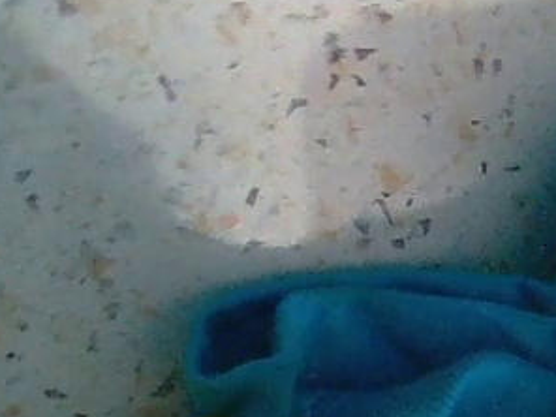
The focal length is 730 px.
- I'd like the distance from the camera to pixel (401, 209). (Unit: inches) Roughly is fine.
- about 4 inches
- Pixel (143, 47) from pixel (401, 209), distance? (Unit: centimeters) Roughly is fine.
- about 4 centimeters
